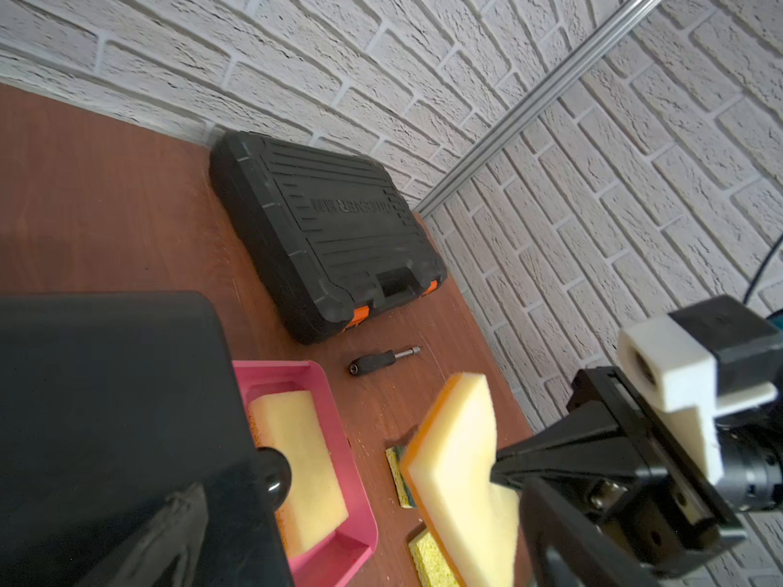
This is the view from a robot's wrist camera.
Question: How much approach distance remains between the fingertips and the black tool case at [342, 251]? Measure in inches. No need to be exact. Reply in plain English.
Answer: The fingertips would come level with the black tool case at [342, 251] after a forward move of 14 inches.

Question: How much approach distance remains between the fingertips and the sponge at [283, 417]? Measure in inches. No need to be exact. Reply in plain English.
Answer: The fingertips would come level with the sponge at [283, 417] after a forward move of 6 inches.

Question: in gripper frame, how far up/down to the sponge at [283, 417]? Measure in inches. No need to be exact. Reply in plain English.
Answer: The gripper's vertical error to the sponge at [283, 417], expressed in its own frame, is 5 inches down.

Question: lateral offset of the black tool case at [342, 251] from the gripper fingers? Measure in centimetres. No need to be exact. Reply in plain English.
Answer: In the left-right direction, the black tool case at [342, 251] is displaced from the claw by 3 centimetres left.

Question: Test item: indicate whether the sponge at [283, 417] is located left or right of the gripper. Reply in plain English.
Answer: To line up with the sponge at [283, 417], the gripper must shift left.

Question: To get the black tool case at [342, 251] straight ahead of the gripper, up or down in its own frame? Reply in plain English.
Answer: In the gripper's own frame, pointing straight at the black tool case at [342, 251] requires the gripper to move down.

